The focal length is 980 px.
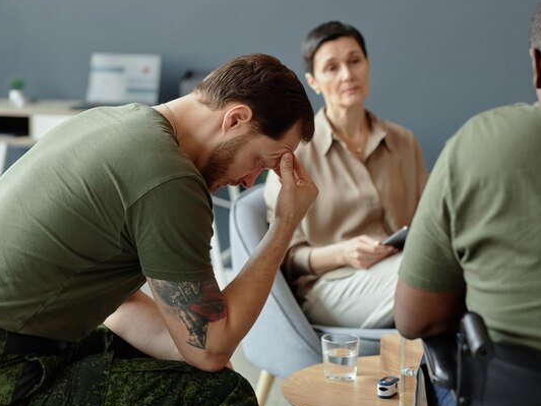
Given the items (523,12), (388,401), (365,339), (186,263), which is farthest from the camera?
(523,12)

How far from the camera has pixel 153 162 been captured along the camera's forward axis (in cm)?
162

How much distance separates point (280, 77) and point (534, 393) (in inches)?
29.4

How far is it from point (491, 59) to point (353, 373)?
2.28m

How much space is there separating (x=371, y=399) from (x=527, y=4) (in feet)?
8.08

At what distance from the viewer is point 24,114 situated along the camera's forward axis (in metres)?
4.04

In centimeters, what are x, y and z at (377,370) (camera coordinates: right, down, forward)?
(23, 37, 213)

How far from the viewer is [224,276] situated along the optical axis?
408 centimetres

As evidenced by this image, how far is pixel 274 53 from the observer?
420 centimetres

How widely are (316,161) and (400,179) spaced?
26cm

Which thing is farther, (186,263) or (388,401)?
(388,401)

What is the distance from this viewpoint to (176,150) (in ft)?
5.44

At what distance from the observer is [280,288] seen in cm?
259

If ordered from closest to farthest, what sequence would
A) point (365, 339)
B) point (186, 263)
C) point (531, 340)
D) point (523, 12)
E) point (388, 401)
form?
point (531, 340) → point (186, 263) → point (388, 401) → point (365, 339) → point (523, 12)

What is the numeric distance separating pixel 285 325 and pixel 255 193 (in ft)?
1.56

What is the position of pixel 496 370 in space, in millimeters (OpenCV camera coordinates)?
(308, 229, 1328)

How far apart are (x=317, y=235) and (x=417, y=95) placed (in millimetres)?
1515

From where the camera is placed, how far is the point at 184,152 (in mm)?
1769

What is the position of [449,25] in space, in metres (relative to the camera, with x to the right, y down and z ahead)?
(0.74, -0.73, 4.03)

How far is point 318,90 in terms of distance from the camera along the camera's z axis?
9.86 ft

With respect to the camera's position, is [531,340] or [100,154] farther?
[100,154]

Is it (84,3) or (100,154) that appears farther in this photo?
(84,3)

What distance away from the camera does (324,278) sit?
2734 mm
